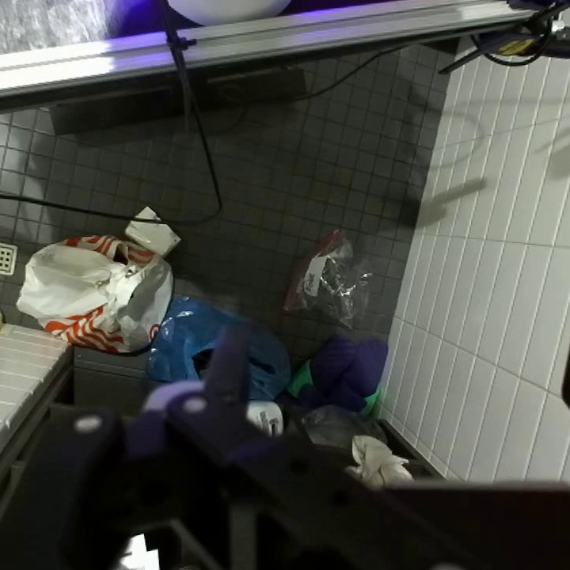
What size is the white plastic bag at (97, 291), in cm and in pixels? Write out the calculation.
True size ≈ 32.4 cm
Edges: (26, 274), (166, 308)
Size in pixels = √((166 - 26)² + (308 - 274)²) = 144 px
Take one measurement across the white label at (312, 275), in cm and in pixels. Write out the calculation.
True size ≈ 9.9 cm
Edges: (307, 295), (318, 257)
Size in pixels = √((318 - 307)² + (295 - 257)²) = 40 px
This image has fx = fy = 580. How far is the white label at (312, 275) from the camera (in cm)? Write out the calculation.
Depth = focal length · true size / size in pixels = 580 · 9.9 / 40 = 143.6 cm
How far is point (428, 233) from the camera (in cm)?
148.3
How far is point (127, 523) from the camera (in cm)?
11.1
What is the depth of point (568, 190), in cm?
98.3
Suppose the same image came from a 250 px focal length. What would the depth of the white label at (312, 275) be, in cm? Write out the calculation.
Depth = focal length · true size / size in pixels = 250 · 9.9 / 40 = 61.9 cm
